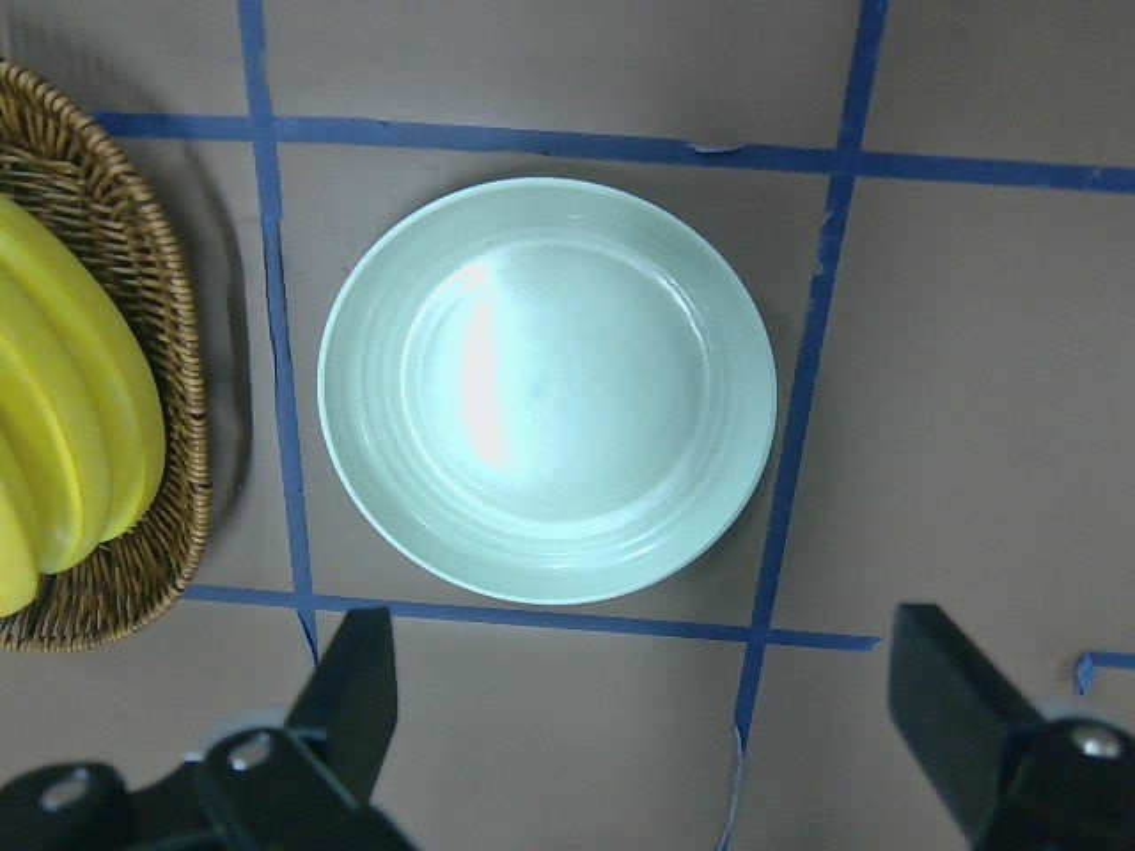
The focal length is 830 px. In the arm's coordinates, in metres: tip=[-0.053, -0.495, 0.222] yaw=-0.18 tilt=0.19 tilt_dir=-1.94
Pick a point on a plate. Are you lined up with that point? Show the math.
Plate: at (550, 380)
Going straight down, the gripper lands at: (635, 322)
Offset right in the image ~ -0.038 m
Offset up in the image ~ -0.027 m
Image right, in the arm's axes = (cos(yaw), sin(yaw)) = (cos(-0.18), sin(-0.18)) = (0.984, -0.179)
Image up, in the arm's axes = (-sin(yaw), cos(yaw)) = (0.179, 0.984)
Move = offset right * image right + offset up * image up = -0.038 * (0.984, -0.179) + (-0.027) * (0.179, 0.984) = (-0.042, -0.020) m
Target = tip + move = (-0.053, -0.495) + (-0.042, -0.020) = (-0.095, -0.515) m
Length of the move = sqrt((-0.042)**2 + (-0.020)**2) = 0.047 m
Lined up (within 0.02 m)? 0.047 >= 0.02, so no
